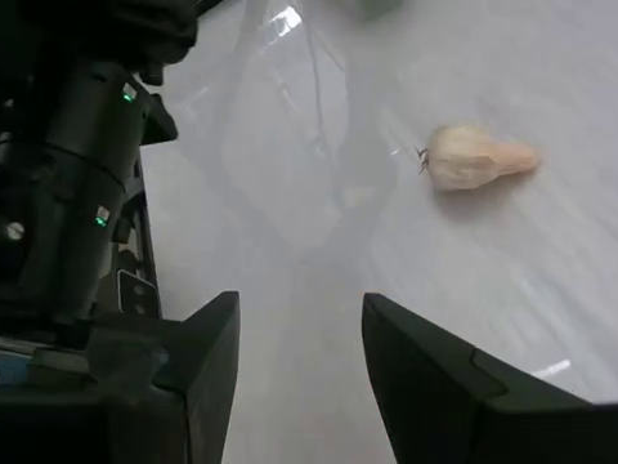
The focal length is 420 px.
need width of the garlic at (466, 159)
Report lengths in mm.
around 34 mm
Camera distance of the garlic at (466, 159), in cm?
around 24.2 cm
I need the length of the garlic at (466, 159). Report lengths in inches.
around 2.7 in
